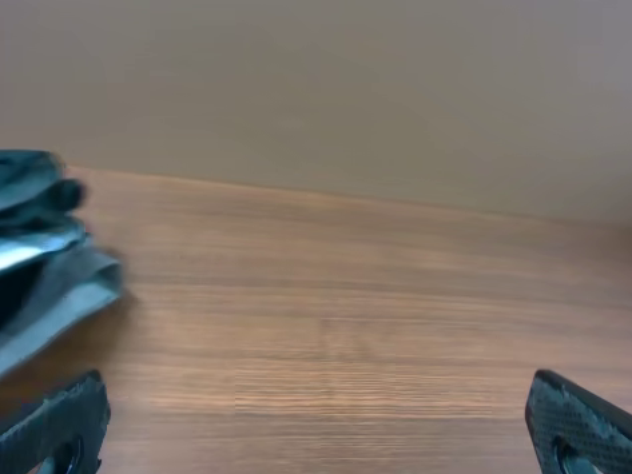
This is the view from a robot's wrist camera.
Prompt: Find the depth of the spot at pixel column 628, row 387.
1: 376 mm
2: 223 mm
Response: 1

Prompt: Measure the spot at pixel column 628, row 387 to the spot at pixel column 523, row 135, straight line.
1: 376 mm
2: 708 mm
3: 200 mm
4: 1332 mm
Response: 1

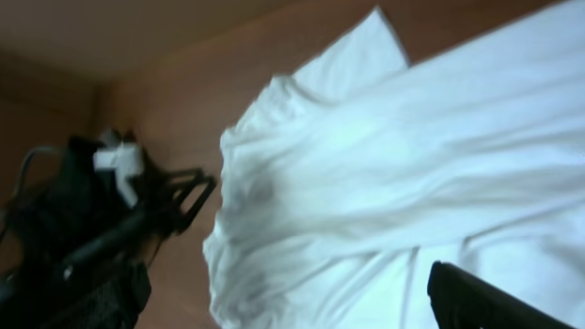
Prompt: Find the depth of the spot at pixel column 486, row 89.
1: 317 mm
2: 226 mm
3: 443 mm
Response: 1

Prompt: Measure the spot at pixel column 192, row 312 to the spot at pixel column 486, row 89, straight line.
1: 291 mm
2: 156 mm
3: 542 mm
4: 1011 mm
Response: 3

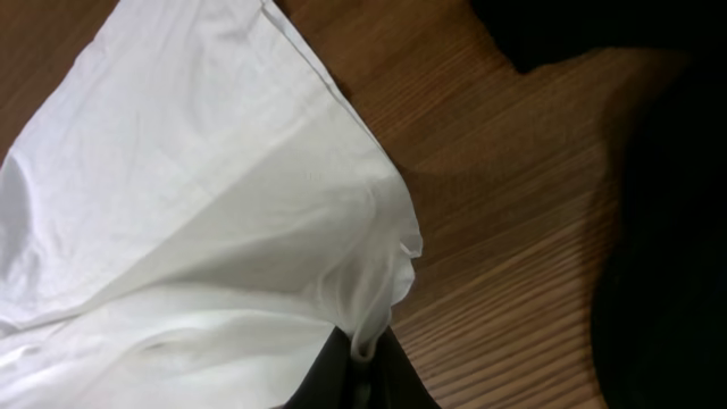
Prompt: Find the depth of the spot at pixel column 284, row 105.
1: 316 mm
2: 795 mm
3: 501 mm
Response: 1

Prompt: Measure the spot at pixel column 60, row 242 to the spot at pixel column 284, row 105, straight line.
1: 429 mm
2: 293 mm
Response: 2

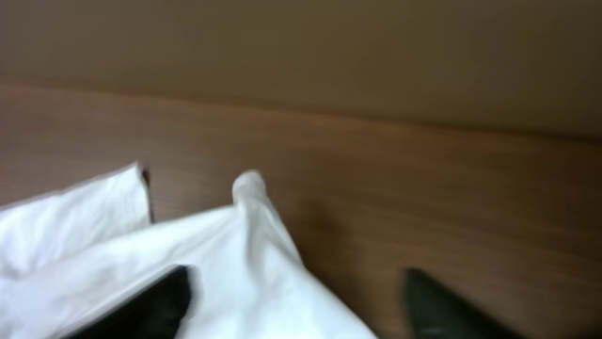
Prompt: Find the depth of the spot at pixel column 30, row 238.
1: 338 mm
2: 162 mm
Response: 1

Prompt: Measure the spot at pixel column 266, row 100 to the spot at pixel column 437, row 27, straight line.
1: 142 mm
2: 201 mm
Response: 2

